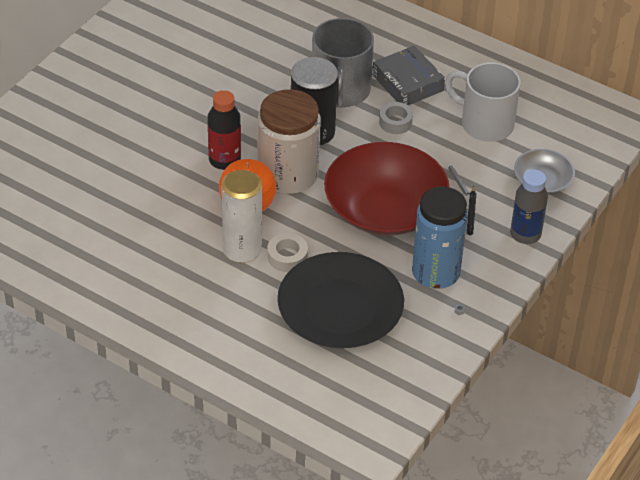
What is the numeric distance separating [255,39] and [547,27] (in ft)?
1.58

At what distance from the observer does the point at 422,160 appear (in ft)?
8.36

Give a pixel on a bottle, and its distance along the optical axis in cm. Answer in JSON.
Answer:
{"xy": [529, 208], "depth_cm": 244.1}

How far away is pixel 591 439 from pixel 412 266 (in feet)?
3.25

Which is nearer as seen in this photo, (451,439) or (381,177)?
(381,177)

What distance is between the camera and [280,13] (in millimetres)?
2811

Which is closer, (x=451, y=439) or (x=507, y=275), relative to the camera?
(x=507, y=275)

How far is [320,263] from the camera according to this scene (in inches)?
96.05

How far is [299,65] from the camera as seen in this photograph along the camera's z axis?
8.361 feet

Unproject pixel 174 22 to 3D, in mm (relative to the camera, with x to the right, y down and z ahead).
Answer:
(-225, -337, 2790)

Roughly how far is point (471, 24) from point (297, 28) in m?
0.35

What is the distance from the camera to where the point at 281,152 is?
97.67 inches

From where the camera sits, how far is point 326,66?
254.9cm

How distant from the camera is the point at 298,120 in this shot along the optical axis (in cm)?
246.1

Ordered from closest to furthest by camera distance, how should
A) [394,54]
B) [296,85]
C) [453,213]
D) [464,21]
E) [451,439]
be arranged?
[453,213]
[296,85]
[394,54]
[464,21]
[451,439]

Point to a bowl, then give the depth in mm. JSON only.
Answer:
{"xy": [548, 164], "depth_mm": 2593}

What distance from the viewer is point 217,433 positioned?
328.4 centimetres

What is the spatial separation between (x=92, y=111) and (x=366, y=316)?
55.5 centimetres

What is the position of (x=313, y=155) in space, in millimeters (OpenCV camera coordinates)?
(-9, -118, 2508)
